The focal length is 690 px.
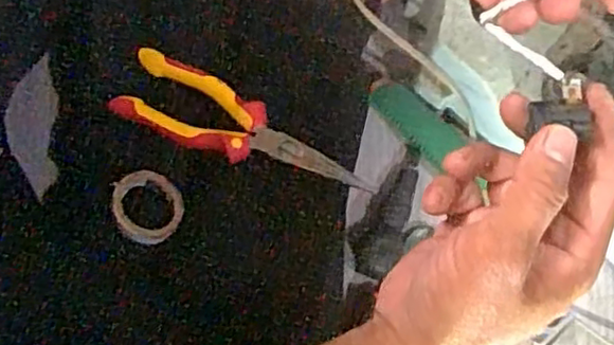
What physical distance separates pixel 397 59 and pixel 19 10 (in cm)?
31.2

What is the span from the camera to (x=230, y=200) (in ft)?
1.653

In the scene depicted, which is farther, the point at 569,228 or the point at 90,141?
the point at 90,141

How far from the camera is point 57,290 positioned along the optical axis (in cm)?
45.1

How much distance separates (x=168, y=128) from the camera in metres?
0.497

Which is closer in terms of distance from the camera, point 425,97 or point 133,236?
point 133,236

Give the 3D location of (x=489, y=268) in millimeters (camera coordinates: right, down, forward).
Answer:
(74, 39, 284)

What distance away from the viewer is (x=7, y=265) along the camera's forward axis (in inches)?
17.67

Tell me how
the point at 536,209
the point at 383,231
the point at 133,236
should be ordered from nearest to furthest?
the point at 536,209, the point at 133,236, the point at 383,231

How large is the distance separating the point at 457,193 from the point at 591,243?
2.64 inches

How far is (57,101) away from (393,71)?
0.282m

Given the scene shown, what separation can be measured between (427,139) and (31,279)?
1.086ft

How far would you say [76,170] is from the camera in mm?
491

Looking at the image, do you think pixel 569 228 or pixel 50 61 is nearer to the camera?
pixel 569 228

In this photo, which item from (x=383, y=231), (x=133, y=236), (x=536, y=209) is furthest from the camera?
(x=383, y=231)

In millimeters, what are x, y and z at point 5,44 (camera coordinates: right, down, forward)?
(-217, -92, 491)

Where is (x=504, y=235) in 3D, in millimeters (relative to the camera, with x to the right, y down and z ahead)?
(80, 26, 286)

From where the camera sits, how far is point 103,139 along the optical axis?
0.502m

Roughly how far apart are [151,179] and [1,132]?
0.361ft

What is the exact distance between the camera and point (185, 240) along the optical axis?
0.488 metres

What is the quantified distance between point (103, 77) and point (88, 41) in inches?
1.15

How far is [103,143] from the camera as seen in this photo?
50.1 centimetres

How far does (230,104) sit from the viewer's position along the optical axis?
497 millimetres
